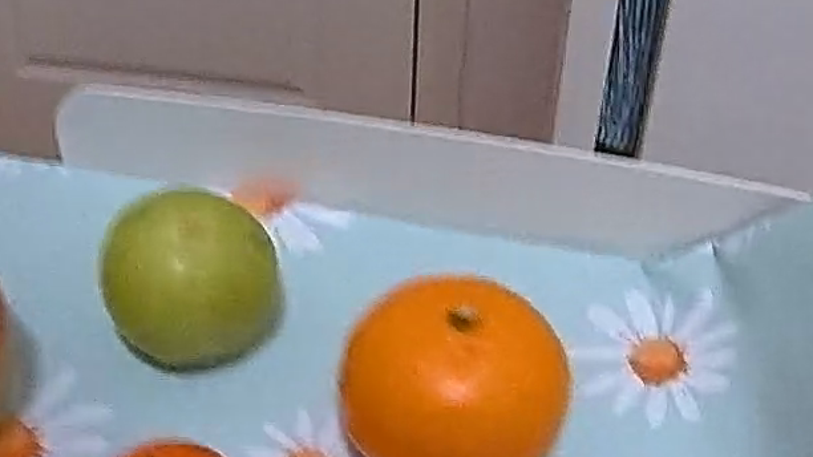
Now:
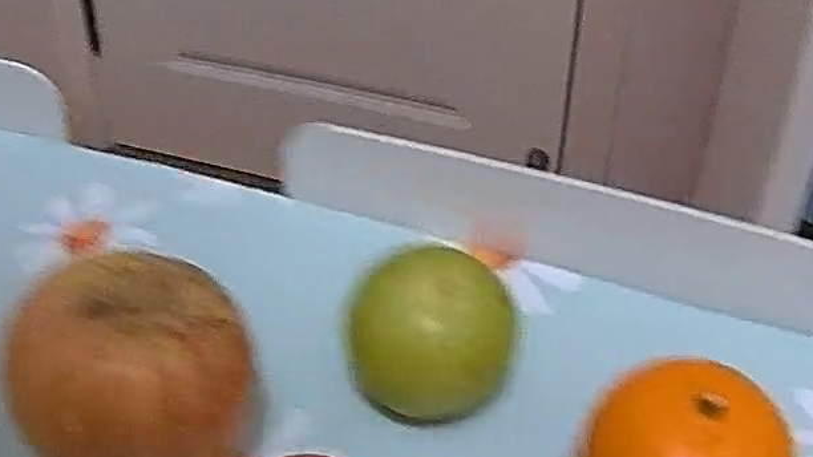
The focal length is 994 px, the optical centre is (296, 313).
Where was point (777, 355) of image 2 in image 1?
[568, 275]
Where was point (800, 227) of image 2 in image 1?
[595, 148]
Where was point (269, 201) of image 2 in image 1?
[47, 171]
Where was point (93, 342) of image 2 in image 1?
out of view
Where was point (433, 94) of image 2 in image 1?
[279, 79]
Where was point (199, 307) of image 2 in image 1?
out of view
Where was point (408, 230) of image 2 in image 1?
[182, 185]
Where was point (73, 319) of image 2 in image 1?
out of view
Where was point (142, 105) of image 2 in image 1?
out of view
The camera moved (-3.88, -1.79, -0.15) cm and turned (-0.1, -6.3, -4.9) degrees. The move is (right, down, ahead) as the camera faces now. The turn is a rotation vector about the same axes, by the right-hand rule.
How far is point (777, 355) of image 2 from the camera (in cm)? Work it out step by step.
Match in image 1: (568, 275)
Lens distortion: too large to triangulate
Depth by eye ≈ 30.9 cm
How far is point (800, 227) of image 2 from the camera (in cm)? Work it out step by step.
Match in image 1: (595, 148)
Lens distortion: too large to triangulate
Depth by eye ≈ 37.4 cm
